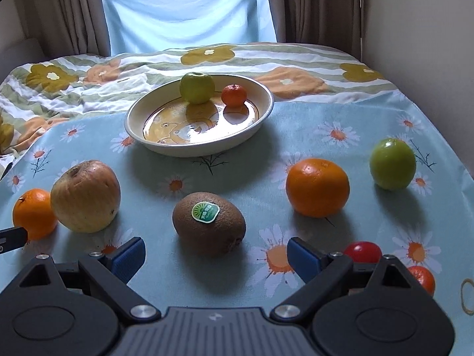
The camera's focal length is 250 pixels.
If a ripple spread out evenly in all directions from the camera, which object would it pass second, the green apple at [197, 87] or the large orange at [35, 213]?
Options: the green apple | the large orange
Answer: the green apple
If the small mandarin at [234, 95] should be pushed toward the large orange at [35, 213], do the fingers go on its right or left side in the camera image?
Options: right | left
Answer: right
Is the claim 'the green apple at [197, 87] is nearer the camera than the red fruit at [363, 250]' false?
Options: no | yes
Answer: yes
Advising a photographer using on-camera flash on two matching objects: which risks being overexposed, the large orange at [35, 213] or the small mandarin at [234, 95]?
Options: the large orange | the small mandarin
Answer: the large orange
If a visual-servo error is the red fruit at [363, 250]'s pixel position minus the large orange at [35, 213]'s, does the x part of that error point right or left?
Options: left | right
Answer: right
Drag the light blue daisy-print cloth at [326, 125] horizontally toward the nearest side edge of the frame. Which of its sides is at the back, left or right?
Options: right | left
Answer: left
